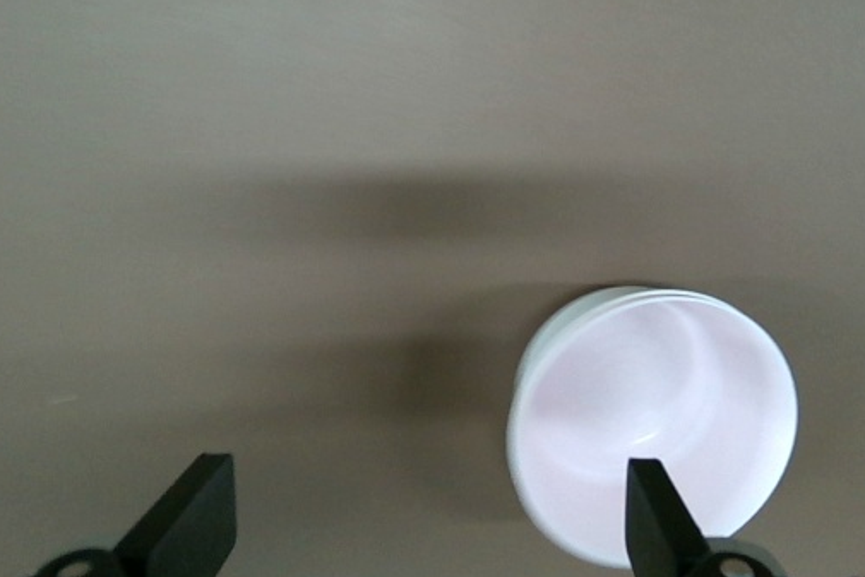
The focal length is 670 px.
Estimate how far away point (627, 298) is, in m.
0.293
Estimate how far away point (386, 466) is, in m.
0.320
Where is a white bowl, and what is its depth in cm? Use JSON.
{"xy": [668, 375], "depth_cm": 32.4}
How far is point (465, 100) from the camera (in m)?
0.289
